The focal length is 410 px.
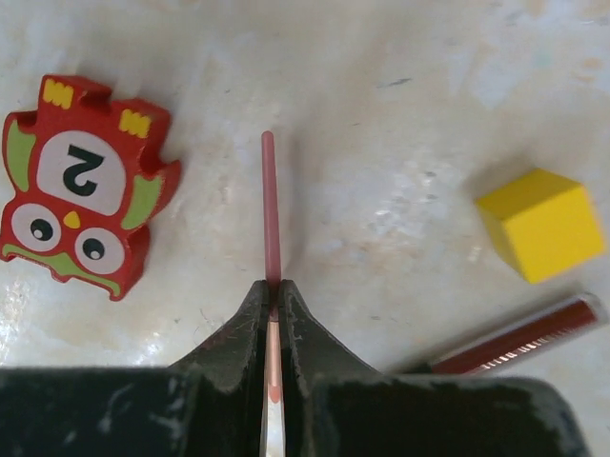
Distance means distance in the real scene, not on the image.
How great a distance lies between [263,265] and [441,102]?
87mm

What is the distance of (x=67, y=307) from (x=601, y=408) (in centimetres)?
23.3

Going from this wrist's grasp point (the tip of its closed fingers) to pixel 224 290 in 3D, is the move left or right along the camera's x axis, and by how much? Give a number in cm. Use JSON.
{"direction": "left", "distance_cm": 2.2}

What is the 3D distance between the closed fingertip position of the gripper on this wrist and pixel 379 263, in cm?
4.2

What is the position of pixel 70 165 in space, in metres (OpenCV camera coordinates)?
(-0.076, -0.021, 0.130)

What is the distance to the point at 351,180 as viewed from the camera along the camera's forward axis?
0.492 feet

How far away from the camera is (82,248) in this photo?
139mm

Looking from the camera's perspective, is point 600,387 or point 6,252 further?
point 600,387

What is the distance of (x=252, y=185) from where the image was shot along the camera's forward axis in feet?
0.494

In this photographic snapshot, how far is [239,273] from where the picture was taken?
0.162 m

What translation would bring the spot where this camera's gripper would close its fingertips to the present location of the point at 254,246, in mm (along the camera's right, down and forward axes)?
(-9, -15, 10)

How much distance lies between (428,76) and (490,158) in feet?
0.119

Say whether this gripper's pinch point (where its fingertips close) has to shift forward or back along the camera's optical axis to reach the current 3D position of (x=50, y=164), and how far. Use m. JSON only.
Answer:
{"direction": "back", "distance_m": 0.019}

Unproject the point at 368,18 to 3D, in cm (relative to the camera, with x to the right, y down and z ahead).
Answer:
(2.0, -6.7, 13.3)

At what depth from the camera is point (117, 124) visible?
12.6 cm

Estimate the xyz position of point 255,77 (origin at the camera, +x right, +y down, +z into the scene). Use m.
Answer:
(-0.017, -0.051, 0.139)

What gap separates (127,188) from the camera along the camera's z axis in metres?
0.132

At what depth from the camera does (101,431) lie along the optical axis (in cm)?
3.0

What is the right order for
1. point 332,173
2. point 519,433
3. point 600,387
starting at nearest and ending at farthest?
point 519,433 → point 332,173 → point 600,387

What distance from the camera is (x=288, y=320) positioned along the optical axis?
10.3 cm

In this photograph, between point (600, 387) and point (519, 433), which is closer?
point (519, 433)

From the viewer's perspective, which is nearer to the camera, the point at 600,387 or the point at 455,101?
the point at 455,101

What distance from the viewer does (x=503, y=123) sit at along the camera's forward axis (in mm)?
143

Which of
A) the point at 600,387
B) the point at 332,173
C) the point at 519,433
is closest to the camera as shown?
the point at 519,433

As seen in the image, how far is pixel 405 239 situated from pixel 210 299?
81 mm

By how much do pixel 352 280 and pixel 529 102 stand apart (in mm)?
87

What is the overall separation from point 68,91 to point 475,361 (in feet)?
0.569
